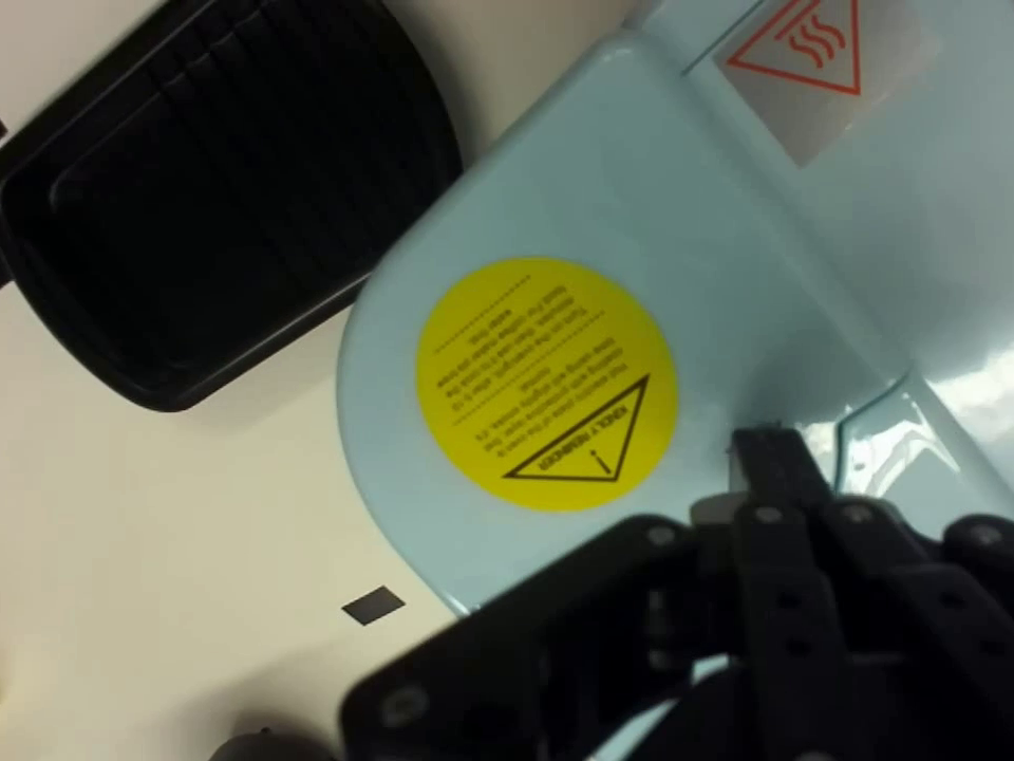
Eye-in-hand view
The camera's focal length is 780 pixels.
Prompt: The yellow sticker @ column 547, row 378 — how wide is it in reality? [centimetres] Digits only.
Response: 6.4

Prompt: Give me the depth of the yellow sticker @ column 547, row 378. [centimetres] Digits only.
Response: 18.5

